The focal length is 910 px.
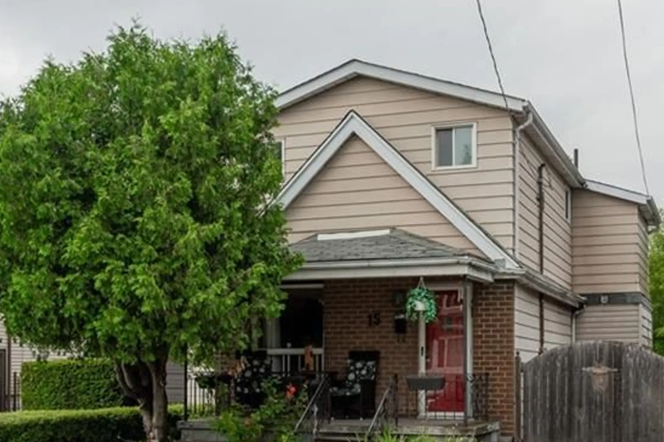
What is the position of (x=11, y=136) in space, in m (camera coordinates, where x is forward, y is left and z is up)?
(11.83, 4.11, 1.08)

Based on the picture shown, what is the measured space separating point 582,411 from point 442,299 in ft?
9.27

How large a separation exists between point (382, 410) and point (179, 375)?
1063 centimetres

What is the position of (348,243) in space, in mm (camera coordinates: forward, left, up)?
(15417, -282, -382)

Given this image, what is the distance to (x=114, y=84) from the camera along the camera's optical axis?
12.8 m

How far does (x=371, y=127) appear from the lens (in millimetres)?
16609

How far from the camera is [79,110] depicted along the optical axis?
1224 cm

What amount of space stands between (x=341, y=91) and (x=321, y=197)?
2144 millimetres

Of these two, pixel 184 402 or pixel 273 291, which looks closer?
pixel 273 291

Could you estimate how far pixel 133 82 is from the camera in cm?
1244

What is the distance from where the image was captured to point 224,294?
11844mm

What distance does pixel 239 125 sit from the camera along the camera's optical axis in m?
12.6

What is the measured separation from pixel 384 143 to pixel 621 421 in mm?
6121

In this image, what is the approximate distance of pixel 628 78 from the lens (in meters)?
15.9

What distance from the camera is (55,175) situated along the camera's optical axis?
465 inches

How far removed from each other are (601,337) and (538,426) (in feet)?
20.0

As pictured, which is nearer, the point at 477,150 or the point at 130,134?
the point at 130,134

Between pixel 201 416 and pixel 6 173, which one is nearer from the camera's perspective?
pixel 6 173

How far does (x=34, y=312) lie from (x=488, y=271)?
661cm

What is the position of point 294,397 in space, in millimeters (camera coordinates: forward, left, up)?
(14233, 585, -2766)

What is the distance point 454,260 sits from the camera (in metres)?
13.3
